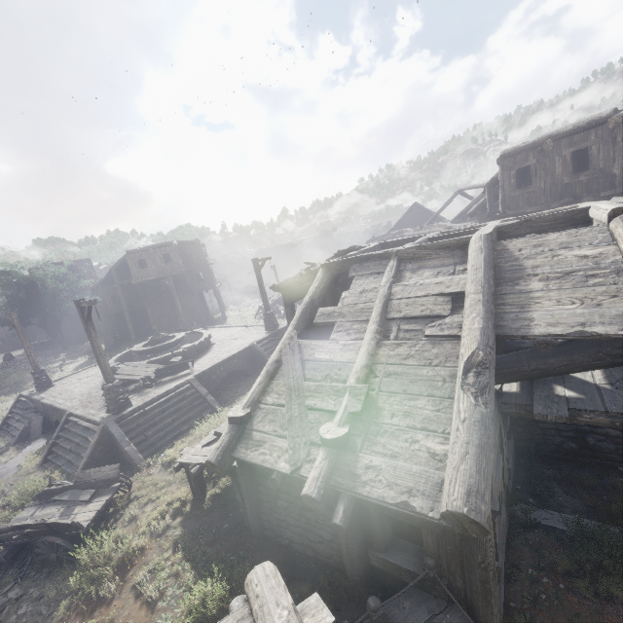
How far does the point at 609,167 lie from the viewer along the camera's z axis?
40.5ft

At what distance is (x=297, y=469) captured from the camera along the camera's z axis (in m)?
5.48

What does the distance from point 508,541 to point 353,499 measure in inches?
153

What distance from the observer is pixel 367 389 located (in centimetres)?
588

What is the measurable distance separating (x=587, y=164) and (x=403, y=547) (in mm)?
18330

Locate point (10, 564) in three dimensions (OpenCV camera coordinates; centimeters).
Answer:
(-805, 675, 832)

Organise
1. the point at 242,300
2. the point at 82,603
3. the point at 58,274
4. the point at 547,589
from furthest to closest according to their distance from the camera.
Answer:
the point at 242,300 → the point at 58,274 → the point at 82,603 → the point at 547,589

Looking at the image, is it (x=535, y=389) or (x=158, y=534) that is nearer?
(x=535, y=389)

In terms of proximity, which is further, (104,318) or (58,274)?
(104,318)

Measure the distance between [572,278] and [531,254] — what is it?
3.42ft

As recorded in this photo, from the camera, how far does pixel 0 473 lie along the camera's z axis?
43.3ft

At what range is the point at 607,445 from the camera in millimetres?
7332

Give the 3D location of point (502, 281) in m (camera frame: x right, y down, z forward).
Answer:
(3.94, -0.61, 6.41)

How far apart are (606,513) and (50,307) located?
4686cm

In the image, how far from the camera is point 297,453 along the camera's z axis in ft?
18.6

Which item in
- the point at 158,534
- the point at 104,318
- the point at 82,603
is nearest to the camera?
the point at 82,603

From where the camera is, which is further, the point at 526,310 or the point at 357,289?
the point at 357,289

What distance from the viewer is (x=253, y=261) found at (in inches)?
786

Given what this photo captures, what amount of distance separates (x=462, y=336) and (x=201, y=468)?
732cm

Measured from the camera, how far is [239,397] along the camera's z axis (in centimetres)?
1520

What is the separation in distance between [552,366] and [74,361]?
3755 centimetres

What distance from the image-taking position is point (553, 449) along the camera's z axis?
797 centimetres

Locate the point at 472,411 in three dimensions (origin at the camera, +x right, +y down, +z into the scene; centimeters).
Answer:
(234, 145, 452)
